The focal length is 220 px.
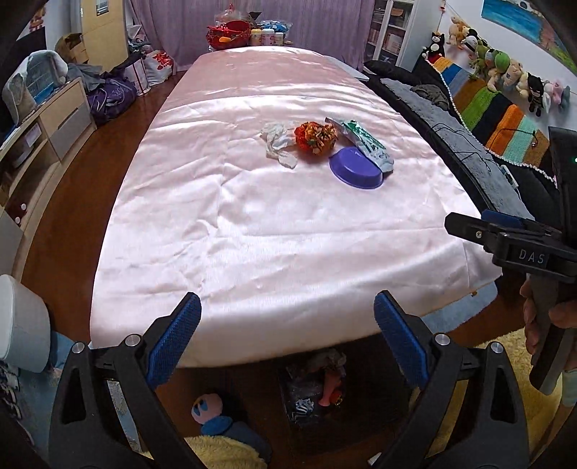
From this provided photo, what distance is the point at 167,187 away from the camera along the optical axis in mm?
232

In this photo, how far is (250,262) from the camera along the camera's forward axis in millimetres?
192

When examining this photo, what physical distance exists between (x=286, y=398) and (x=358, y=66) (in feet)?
9.151

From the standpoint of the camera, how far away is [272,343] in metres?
0.162

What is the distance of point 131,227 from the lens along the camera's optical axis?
0.649ft

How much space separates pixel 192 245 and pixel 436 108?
5.301 feet

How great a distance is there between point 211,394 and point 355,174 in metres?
0.501

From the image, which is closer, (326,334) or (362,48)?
(326,334)

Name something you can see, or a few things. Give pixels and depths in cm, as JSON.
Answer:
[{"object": "crumpled white tissue", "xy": [278, 141], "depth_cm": 27.1}, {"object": "balled orange wrapper", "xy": [316, 137], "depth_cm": 25.3}]

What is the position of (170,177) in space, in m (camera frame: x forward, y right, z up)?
(0.242, -0.147, 0.069)

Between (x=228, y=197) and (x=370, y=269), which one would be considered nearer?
(x=370, y=269)

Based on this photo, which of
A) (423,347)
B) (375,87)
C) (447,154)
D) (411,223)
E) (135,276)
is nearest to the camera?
(423,347)

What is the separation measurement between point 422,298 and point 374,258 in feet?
0.222

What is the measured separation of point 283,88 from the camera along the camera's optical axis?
1.365 feet

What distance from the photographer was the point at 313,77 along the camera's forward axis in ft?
1.624

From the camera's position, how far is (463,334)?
1.714 feet

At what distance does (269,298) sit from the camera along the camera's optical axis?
0.568 feet

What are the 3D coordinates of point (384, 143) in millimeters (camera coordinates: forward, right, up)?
(330, 161, 151)
